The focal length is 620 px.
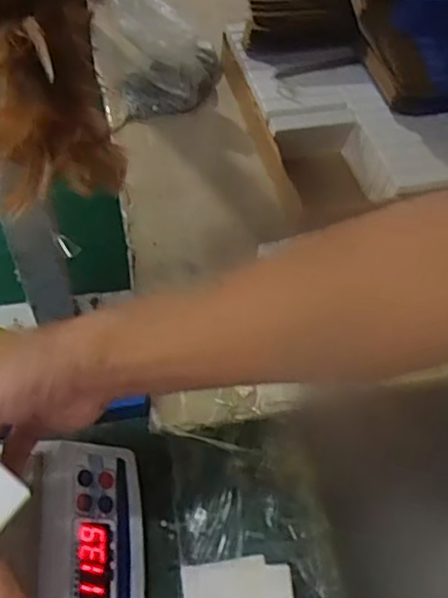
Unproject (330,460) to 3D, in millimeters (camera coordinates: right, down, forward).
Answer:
(103, 155, 622)

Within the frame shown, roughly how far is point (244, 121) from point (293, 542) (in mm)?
548

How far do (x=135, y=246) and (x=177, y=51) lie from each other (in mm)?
316

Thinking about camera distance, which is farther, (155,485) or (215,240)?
(215,240)

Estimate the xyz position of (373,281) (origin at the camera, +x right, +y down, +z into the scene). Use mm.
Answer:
(75, -9, 313)

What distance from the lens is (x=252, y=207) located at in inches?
31.34

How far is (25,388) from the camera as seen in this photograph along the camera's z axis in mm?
346

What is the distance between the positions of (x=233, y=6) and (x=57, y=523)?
892 mm

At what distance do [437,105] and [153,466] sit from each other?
0.571m

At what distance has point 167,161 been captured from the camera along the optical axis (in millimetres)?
816

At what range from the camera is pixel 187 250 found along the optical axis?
0.740 m

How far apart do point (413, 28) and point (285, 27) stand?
0.177 metres

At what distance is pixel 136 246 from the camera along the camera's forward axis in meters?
0.733

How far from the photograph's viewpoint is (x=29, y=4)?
296 mm

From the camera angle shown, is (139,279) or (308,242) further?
(139,279)

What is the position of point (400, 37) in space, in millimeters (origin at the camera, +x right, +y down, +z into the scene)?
(216, -319, 738)

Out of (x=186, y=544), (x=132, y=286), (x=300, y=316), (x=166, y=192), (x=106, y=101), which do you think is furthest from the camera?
(x=106, y=101)

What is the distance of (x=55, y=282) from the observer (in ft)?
1.923

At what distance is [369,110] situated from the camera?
0.794 meters

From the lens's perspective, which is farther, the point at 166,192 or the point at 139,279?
the point at 166,192

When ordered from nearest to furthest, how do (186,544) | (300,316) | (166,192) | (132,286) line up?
(300,316) < (186,544) < (132,286) < (166,192)

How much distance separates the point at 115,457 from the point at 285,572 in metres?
0.174

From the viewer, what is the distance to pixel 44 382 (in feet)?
1.149
